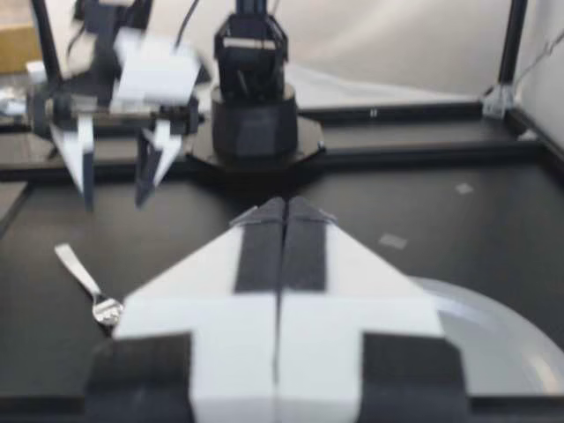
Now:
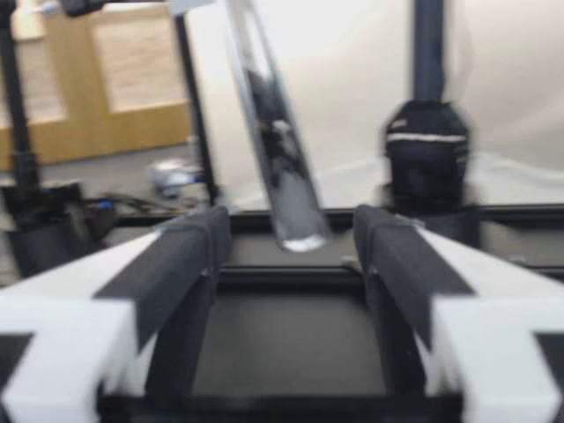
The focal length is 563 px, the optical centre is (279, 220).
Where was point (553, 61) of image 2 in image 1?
out of view
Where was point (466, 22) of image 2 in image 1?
out of view
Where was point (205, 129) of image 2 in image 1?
[50, 38]
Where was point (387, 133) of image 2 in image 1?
[216, 40]
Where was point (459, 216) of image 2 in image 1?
[276, 107]
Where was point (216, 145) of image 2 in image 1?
[60, 56]
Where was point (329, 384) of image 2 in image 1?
[175, 238]
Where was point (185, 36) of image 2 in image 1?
out of view
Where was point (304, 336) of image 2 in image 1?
[153, 208]
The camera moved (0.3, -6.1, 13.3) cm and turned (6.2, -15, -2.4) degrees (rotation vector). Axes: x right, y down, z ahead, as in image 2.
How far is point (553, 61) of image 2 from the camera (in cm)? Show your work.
Same point in image 1: out of view, so can't triangulate
Estimated depth ≈ 83.4 cm
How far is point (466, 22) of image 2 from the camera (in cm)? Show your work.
Same point in image 1: out of view, so can't triangulate
Estimated depth ≈ 86.3 cm
